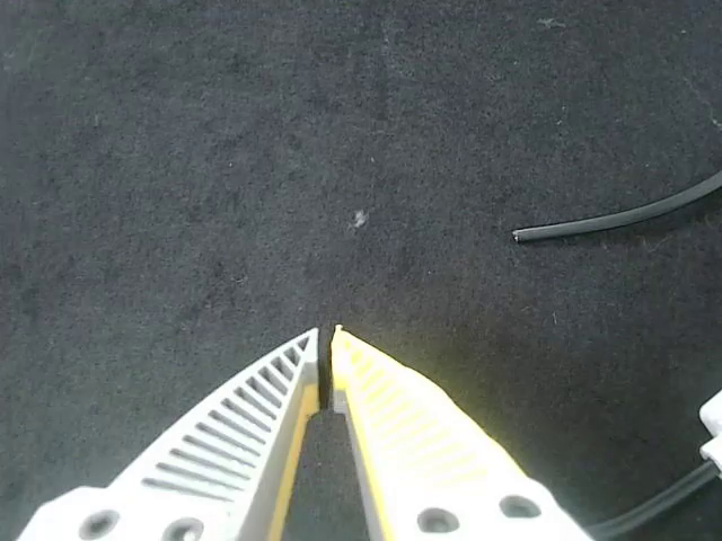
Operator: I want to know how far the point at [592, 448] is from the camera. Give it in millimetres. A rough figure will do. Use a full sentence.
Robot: The camera sees the point at [592, 448] at a depth of 165 millimeters.
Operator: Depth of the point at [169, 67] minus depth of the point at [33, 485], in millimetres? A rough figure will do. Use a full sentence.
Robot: Relative to the camera, the point at [169, 67] is deeper than the point at [33, 485] by 37 millimeters.
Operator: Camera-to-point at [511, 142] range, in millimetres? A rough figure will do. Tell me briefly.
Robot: The point at [511, 142] sits 193 millimeters from the camera.
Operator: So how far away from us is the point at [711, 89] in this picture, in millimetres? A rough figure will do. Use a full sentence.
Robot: The range from the camera to the point at [711, 89] is 190 millimeters.
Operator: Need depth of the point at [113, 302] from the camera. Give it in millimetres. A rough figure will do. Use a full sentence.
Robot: The photo places the point at [113, 302] at a depth of 196 millimeters.
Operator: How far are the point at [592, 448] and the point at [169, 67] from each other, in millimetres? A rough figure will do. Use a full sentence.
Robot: The point at [169, 67] lies at a distance from the point at [592, 448] of about 217 millimeters.
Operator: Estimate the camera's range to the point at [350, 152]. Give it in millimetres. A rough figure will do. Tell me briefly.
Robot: The depth of the point at [350, 152] is 200 millimeters.
